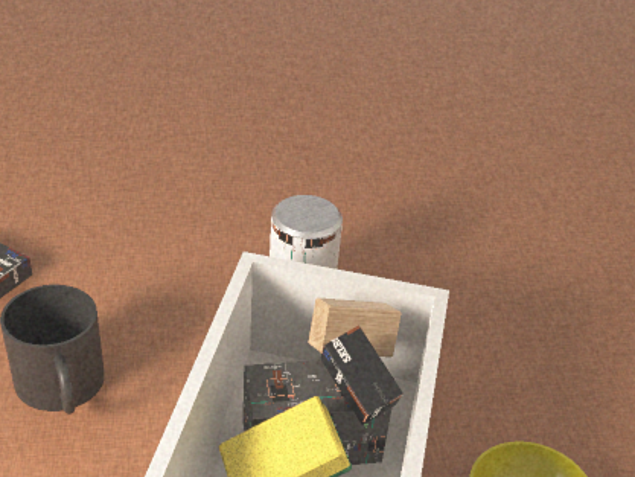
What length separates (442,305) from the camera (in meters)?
0.85

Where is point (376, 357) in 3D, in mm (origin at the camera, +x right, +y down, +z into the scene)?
(50, 100, 767)

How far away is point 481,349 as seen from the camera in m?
0.98

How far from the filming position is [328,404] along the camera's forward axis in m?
0.80

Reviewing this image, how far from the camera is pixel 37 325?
90.5cm

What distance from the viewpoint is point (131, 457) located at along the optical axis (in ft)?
2.73

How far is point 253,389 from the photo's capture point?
2.635ft

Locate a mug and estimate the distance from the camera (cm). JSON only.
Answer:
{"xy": [58, 361], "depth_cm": 82.0}

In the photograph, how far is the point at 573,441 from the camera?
885mm

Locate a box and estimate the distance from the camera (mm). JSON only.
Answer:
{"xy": [360, 375], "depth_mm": 760}

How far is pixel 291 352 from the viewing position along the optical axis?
94.0 centimetres
